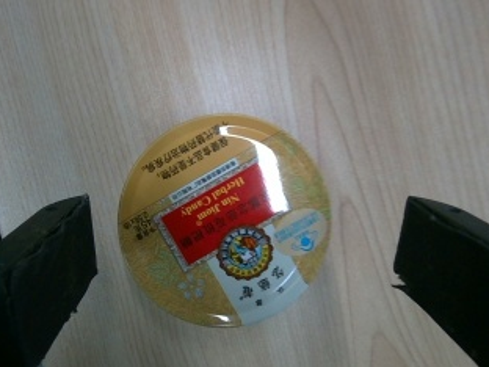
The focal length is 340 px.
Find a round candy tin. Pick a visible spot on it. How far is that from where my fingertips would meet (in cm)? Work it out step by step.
Where the fingertips would meet: pixel (241, 207), depth ≈ 11.2 cm
Round candy tin: pixel (224, 212), depth ≈ 11.0 cm
Ahead = object depth - fingertip depth = 11.0 - 11.2 = -0.2 cm
Right of the fingertips ≈ -0.5 cm
Down from the fingertips ≈ 0.1 cm
Straight-line distance = sqrt(ahead^2 + right^2 + down^2) = sqrt((-0.2)^2 + (-0.5)^2 + 0.1^2) = 0.5 cm
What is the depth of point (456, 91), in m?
0.144
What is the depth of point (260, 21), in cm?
13.4
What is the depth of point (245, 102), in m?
0.135
